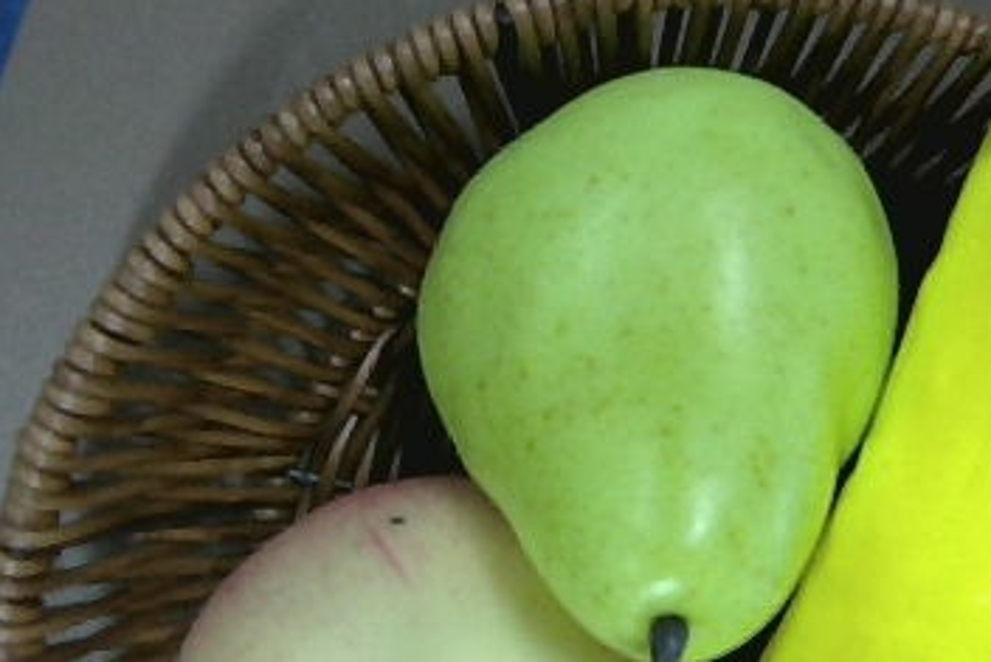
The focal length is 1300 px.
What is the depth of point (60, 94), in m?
0.22
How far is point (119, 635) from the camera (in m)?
0.21
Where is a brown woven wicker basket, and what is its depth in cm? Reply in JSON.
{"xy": [237, 381], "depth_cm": 21.4}
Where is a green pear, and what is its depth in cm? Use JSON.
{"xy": [663, 277], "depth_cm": 17.2}
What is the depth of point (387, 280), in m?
0.23
